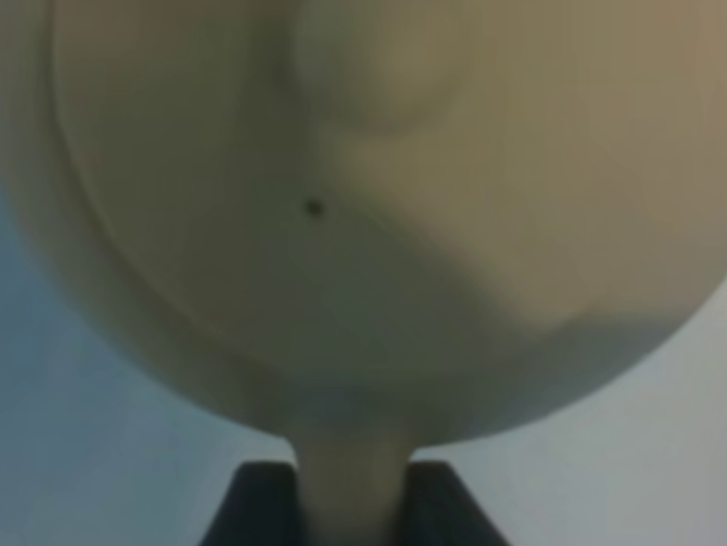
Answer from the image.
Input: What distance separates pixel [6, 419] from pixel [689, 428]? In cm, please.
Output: Pixel [6, 419] and pixel [689, 428] are 15.6 cm apart.
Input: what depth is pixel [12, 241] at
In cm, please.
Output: The scene depth at pixel [12, 241] is 25.5 cm.
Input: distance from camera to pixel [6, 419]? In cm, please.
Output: The distance between the lens and pixel [6, 419] is 27.0 cm.
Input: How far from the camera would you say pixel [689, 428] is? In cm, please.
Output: Along the camera's viewing axis, pixel [689, 428] is 24.5 cm out.
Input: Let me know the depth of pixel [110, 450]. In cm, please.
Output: Along the camera's viewing axis, pixel [110, 450] is 26.8 cm out.
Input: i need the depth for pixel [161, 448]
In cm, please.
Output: Pixel [161, 448] sits 26.6 cm from the camera.
